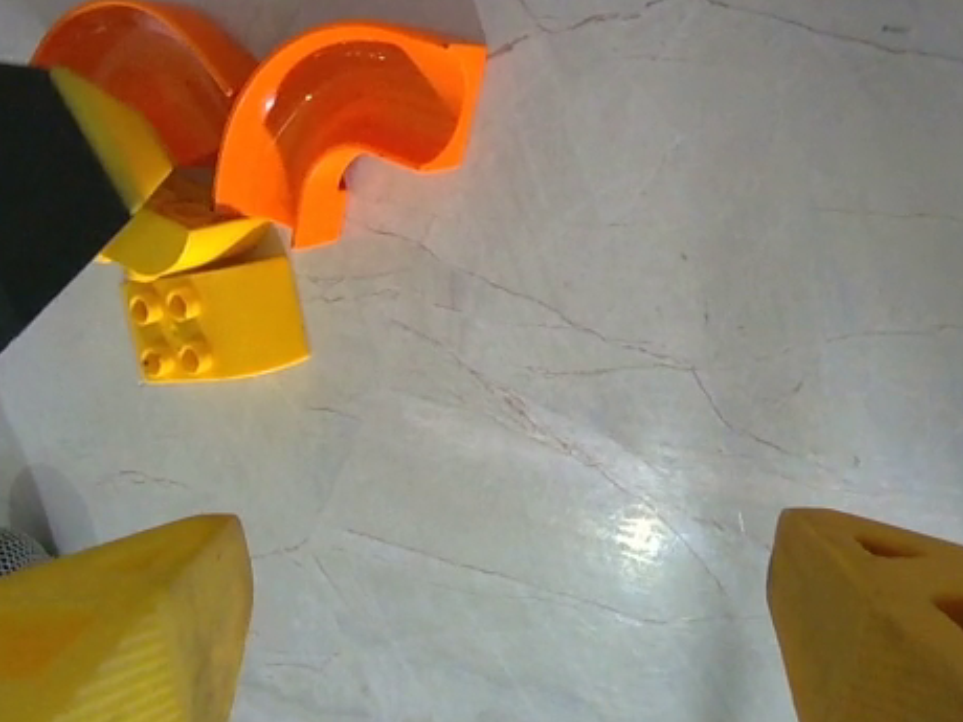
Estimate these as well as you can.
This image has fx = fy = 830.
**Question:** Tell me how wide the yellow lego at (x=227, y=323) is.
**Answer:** 3.2 cm

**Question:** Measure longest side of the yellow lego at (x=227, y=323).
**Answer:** 5.3 cm

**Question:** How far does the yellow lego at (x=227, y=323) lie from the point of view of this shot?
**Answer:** 23.5 cm

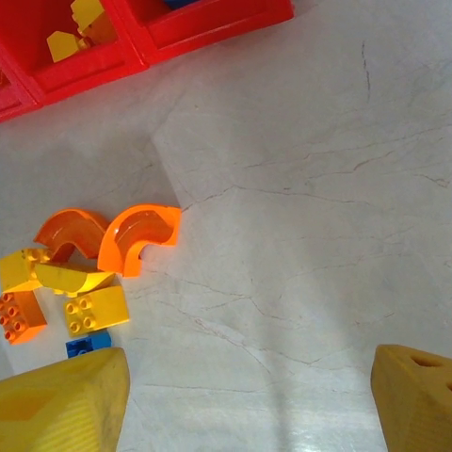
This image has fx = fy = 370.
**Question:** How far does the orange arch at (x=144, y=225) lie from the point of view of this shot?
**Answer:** 30.7 cm

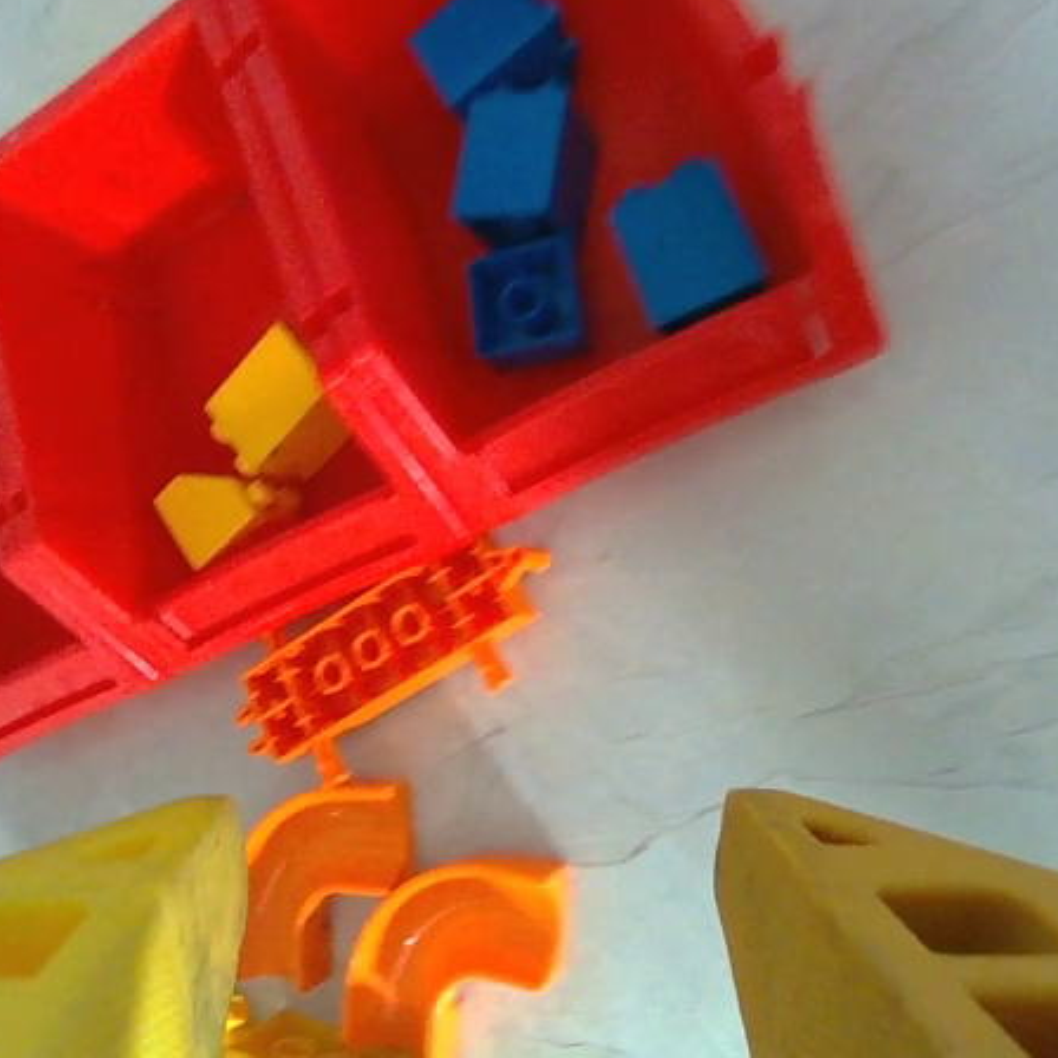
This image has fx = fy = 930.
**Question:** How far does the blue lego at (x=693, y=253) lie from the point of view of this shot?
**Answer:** 24.8 cm

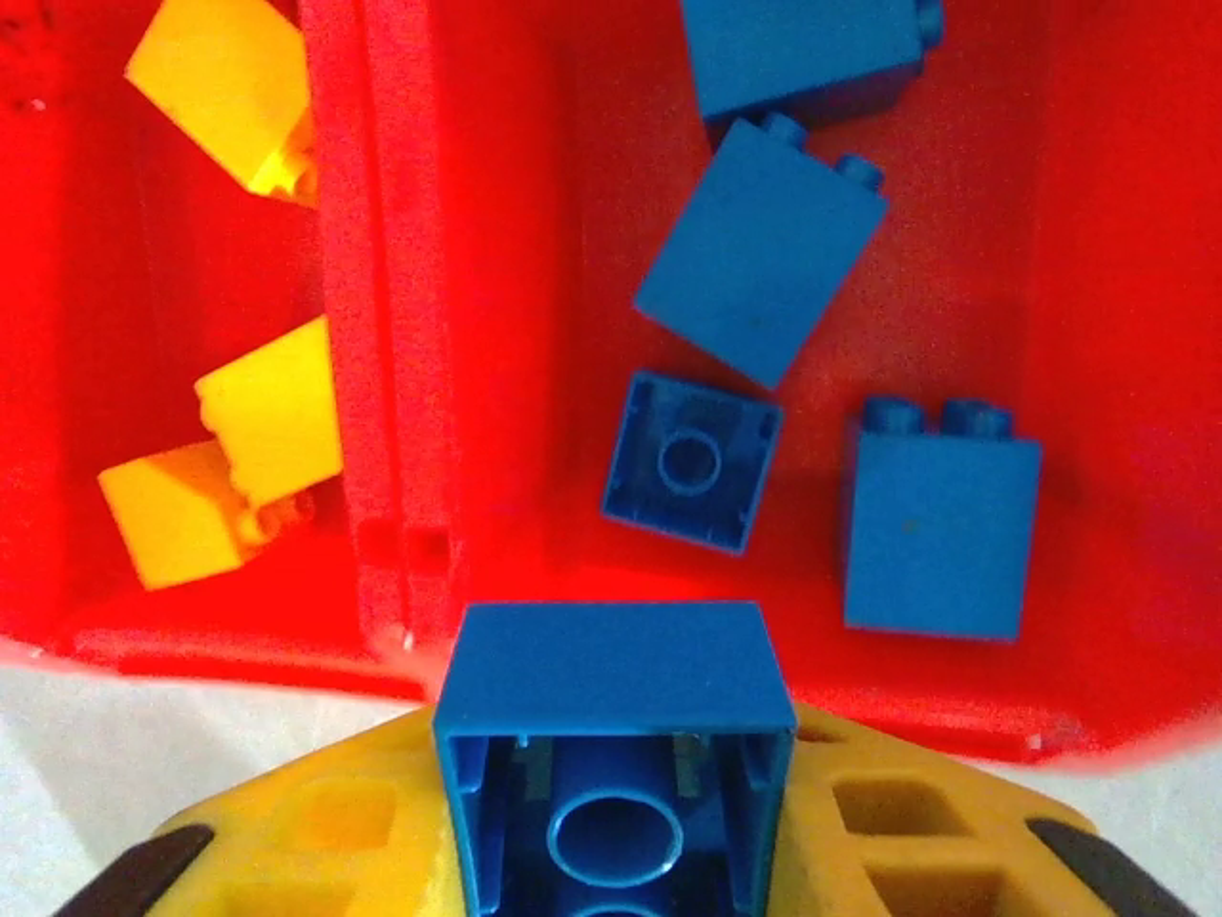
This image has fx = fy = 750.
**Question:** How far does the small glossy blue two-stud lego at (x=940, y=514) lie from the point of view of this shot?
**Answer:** 13.7 cm

